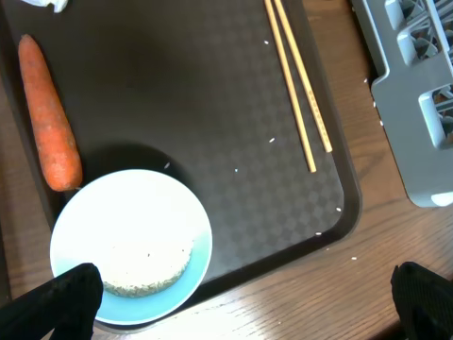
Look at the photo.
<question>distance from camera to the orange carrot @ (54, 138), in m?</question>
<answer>0.247</answer>
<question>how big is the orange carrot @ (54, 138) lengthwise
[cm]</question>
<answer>13.4</answer>
